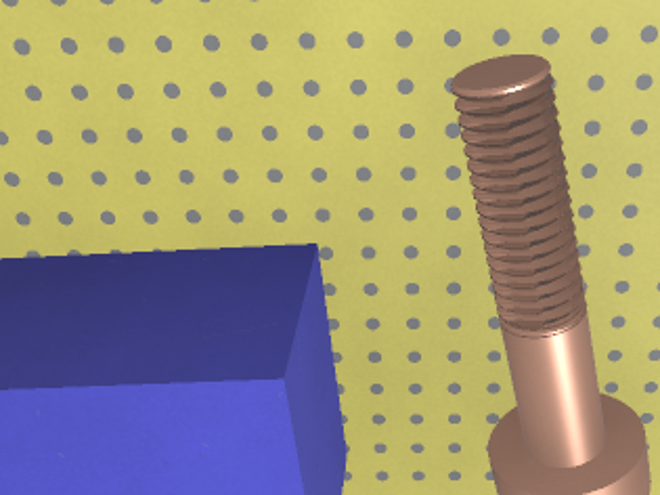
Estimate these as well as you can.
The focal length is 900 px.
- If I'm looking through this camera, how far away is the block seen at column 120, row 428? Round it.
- 14 cm
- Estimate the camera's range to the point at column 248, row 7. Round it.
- 15 cm
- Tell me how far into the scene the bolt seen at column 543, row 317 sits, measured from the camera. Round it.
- 15 cm
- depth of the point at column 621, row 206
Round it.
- 16 cm
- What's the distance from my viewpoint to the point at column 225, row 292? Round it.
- 16 cm
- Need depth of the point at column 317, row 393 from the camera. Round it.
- 16 cm
